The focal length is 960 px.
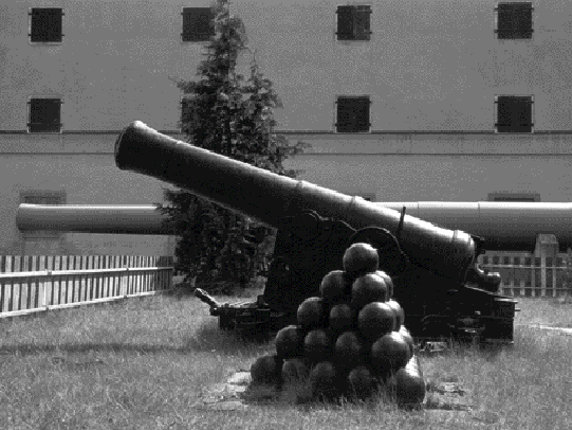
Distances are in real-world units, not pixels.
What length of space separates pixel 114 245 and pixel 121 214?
2.01m

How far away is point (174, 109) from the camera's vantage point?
1185 inches

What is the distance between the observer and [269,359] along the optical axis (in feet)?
24.0

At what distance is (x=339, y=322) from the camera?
23.3 ft

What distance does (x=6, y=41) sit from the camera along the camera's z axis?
3058 centimetres

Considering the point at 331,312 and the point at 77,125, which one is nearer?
the point at 331,312

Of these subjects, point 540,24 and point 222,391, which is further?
point 540,24

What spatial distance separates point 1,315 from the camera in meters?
12.8

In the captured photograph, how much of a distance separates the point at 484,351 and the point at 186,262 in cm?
1255

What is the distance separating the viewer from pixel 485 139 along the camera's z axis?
2874 cm

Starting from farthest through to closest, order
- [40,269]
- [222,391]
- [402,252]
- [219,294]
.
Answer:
[219,294] → [40,269] → [402,252] → [222,391]

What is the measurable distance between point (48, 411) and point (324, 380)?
1905 millimetres

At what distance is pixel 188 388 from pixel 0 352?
9.74 feet

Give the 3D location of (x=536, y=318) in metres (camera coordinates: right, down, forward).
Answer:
(4.18, 1.72, 16.05)

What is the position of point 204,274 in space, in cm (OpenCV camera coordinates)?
(-180, 132, 2128)

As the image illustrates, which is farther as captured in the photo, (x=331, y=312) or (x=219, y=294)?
(x=219, y=294)

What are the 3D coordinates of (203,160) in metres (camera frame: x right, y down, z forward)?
(-0.86, -0.56, 10.01)

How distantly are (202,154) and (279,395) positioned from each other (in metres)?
3.78

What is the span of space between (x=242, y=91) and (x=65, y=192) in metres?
10.2

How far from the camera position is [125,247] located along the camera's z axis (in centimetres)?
2935

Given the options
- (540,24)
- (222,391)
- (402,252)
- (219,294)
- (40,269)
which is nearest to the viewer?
(222,391)

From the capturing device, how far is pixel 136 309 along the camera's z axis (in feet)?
51.1

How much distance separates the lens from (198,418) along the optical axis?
5.94m
